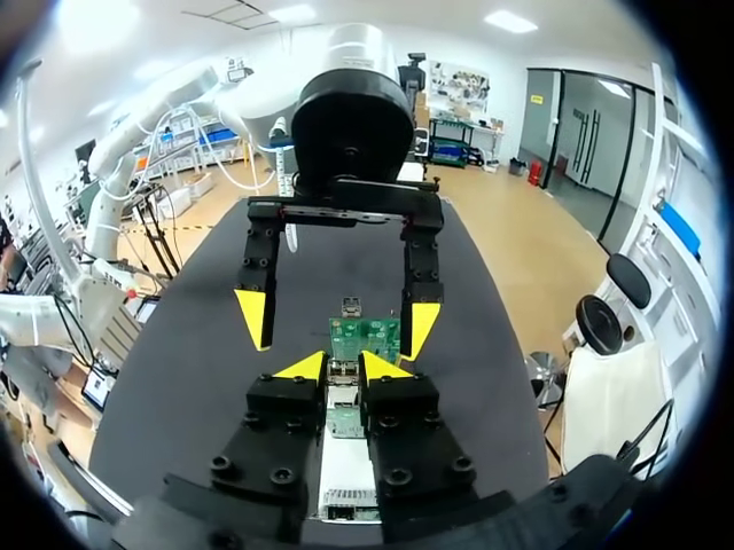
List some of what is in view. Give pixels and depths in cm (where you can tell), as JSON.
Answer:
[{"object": "card", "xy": [364, 338], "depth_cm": 20.5}, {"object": "module", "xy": [341, 370]}]

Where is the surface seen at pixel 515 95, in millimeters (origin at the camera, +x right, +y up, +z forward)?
(2927, 3084, 2739)

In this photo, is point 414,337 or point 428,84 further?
point 428,84

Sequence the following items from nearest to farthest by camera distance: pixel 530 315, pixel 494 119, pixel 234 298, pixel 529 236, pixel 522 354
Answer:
pixel 522 354 → pixel 234 298 → pixel 530 315 → pixel 529 236 → pixel 494 119

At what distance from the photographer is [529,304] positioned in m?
1.28

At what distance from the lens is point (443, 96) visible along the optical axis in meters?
3.00

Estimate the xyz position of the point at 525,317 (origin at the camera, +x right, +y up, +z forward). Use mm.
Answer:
(1088, -317, 1208)

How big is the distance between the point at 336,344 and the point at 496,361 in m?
0.25

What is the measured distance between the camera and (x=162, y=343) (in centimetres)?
31.2

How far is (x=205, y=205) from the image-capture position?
2515mm

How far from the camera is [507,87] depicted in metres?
2.68

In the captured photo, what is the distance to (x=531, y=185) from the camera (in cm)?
302.5

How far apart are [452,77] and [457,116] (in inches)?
28.12

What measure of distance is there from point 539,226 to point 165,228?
13.771 ft

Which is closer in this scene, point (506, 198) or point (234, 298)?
point (234, 298)

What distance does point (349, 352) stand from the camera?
0.721 feet

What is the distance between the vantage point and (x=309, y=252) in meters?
0.50

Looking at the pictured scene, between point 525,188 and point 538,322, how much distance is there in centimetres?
273.1
